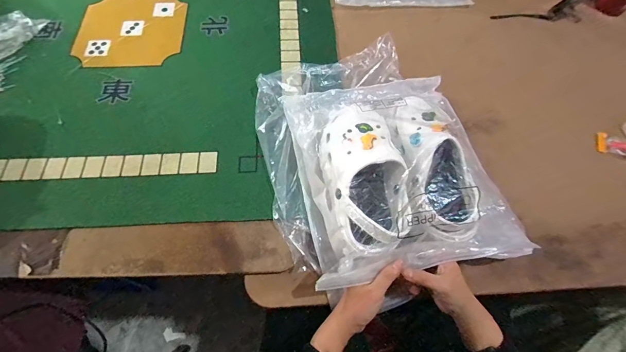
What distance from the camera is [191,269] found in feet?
1.479

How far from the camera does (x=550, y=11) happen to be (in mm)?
686

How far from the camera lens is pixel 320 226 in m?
0.486

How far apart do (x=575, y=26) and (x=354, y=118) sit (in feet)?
2.070

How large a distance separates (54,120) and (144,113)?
149 millimetres

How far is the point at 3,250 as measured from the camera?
450 millimetres

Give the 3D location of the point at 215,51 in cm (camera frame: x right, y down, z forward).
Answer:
(-19.4, -24.9, 62.8)

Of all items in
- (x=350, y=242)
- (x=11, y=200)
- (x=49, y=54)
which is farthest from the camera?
(x=49, y=54)

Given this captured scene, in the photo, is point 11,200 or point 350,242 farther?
point 11,200

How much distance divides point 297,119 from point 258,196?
138mm

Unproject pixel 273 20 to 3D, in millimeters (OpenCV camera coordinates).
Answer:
(-83, -327, 662)

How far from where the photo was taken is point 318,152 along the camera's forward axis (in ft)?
1.584

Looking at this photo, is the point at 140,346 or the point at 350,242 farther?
the point at 140,346

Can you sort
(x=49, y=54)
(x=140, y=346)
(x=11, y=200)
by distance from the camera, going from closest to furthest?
(x=11, y=200), (x=49, y=54), (x=140, y=346)

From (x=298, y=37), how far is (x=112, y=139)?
39.9 cm

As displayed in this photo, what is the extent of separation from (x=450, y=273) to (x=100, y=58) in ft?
2.361

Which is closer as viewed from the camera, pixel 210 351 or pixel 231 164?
pixel 231 164

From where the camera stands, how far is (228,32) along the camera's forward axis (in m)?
0.652

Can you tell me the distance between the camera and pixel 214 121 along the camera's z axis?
1.830 ft

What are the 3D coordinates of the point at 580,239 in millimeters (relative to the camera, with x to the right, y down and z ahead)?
(414, 98, 488)

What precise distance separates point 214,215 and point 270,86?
0.813 ft

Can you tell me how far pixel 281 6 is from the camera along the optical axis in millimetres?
679

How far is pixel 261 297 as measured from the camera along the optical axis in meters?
0.456
